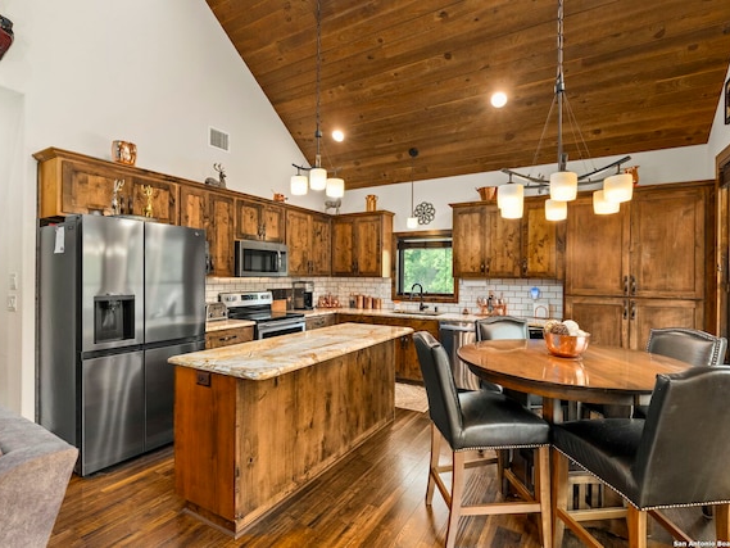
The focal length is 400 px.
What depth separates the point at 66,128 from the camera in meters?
3.39

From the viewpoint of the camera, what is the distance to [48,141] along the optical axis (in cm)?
328

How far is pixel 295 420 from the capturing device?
2.55 m

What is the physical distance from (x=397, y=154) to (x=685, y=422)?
4.59 m

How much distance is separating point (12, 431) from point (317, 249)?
15.3 ft

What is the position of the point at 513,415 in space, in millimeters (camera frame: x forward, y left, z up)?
(2174, -827, -781)

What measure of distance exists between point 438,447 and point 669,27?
3.95m

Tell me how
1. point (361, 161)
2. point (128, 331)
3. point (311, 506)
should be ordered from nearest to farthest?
point (311, 506), point (128, 331), point (361, 161)

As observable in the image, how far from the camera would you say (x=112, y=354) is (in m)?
2.95

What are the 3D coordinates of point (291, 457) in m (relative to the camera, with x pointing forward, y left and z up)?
(2.51, 0.46, -1.16)

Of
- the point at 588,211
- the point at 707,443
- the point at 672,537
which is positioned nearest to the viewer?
the point at 707,443

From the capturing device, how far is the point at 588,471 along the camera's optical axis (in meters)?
1.99

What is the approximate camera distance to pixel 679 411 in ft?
4.94

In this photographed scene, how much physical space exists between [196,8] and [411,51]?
248 cm

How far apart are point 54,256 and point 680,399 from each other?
387cm

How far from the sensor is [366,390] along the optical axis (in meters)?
3.38

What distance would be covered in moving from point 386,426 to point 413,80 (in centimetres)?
371

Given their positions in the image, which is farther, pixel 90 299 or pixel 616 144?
pixel 616 144

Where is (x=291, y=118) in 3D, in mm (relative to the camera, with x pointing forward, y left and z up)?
(5519, 1010, 2158)

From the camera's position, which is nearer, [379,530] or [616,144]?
[379,530]

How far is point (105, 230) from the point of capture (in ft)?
9.52

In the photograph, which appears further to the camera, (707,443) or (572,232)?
(572,232)

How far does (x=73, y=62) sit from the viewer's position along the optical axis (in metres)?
3.45
